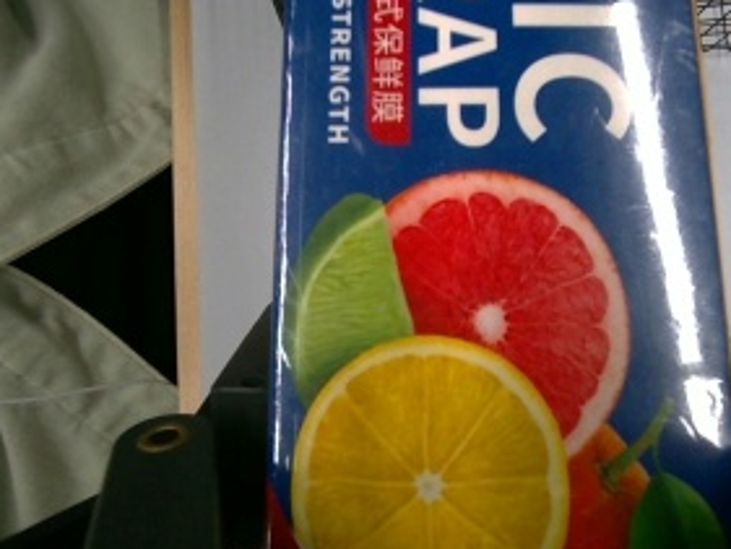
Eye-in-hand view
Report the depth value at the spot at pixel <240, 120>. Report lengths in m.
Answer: 0.269 m
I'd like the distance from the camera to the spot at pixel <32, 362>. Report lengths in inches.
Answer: 10.3 in
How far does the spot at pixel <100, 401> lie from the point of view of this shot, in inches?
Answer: 11.1 in
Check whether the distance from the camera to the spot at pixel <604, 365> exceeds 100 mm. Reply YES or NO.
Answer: NO
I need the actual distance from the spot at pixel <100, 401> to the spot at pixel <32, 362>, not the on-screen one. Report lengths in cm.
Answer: 3.6 cm
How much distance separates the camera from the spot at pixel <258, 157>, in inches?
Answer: 10.5 in
